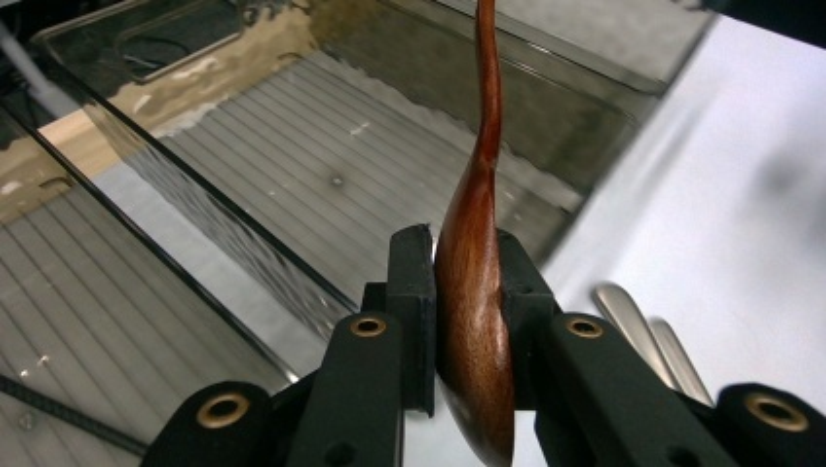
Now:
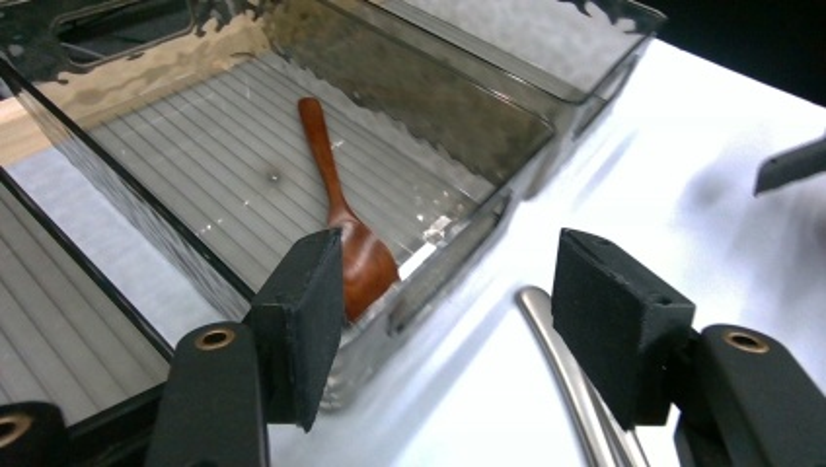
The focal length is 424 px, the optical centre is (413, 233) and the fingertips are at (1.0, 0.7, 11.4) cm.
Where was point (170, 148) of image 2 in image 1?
[230, 155]
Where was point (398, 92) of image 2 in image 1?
[455, 87]
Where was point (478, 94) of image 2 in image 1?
[545, 86]
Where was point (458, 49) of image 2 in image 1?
[513, 37]
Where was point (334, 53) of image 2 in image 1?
[386, 50]
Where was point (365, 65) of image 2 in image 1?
[418, 60]
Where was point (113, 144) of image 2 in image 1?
[177, 154]
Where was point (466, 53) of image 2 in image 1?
[523, 42]
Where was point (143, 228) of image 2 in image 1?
[220, 239]
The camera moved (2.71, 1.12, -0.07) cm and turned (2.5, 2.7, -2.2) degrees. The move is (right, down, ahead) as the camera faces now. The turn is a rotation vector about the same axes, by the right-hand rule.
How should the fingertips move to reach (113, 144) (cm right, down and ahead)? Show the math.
In image 1: (177, 154)
Lens distortion: small
With the camera's turn undone = (177, 154) rotated by (-2.5, -2.7, 2.2) degrees = (155, 162)
Parallax in x = 155 - 113 = 42 px
Pixels from centre = 155 - 413 = -258 px
Depth = (focal length * move right - pixels from centre * move ahead) / parallax = (424 * 2.71 - (-258) * (-0.07)) / 42 = (1149.04 - 18.06) / 42 = 1130.98 / 42 = 26.9 cm
Right of the camera: about -19.2 cm
Down from the camera: about -5.7 cm
From the fingertips = (right, down, depth) - fingertips = (-19.2, -5.7, 26.9) - (1.0, 0.7, 11.4) = (-20.2, -6.4, 15.5) cm
Between the fingers? no
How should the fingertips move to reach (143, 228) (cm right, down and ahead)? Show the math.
In image 1: (220, 239)
Lens distortion: small
With the camera's turn undone = (220, 239) rotated by (-2.5, -2.7, 2.2) degrees = (195, 250)
Parallax in x = 195 - 143 = 52 px
Pixels from centre = 195 - 413 = -218 px
Depth = (focal length * move right - pixels from centre * move ahead) / parallax = (424 * 2.71 - (-218) * (-0.07)) / 52 = (1149.04 - 15.26) / 52 = 1133.78 / 52 = 21.8 cm
Right of the camera = (x - centre x) * depth / focal length = (143 - 413) * 21.8 / 424 = -13.9 cm
Down from the camera = (y - centre y) * depth / focal length = (228 - 233) * 21.8 / 424 = -0.3 cm
From the fingertips = (right, down, depth) - fingertips = (-13.9, -0.3, 21.8) - (1.0, 0.7, 11.4) = (-14.9, -1.0, 10.4) cm
Between the fingers? no
